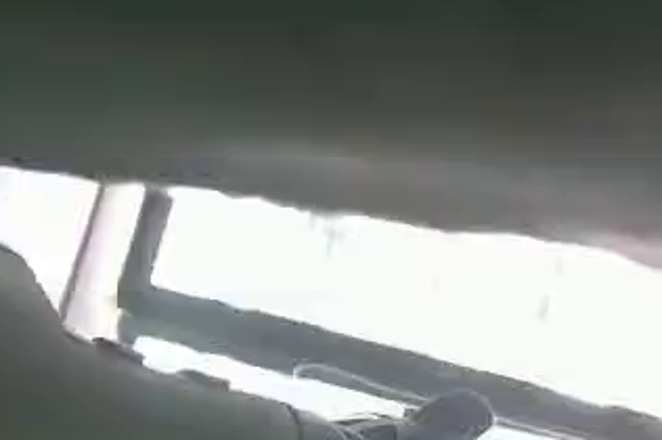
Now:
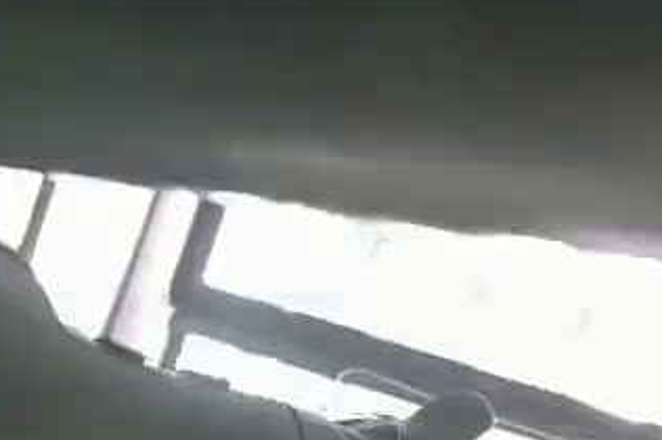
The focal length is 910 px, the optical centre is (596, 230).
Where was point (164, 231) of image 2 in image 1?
[110, 229]
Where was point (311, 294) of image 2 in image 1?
[264, 290]
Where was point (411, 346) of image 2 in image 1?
[371, 340]
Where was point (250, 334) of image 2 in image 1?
[202, 332]
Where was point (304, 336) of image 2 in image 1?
[259, 333]
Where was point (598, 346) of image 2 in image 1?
[553, 332]
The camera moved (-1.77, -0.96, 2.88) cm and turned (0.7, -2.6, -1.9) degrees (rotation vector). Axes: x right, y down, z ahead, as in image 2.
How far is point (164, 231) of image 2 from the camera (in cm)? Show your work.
Match in image 1: (110, 229)
Lens distortion: small
Without the rotation = (110, 229) rotated by (-0.7, 2.6, 1.9) degrees = (162, 225)
Parallax in y = 225 - 231 = -6 px, too small to triangulate
Estimated depth ≈ 252.5 cm
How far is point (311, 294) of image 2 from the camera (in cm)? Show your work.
Match in image 1: (264, 290)
Lens distortion: small
Without the rotation = (264, 290) rotated by (-0.7, 2.6, 1.9) degrees = (308, 290)
Parallax in y = 290 - 294 = -4 px, too small to triangulate
Estimated depth ≈ 274.3 cm
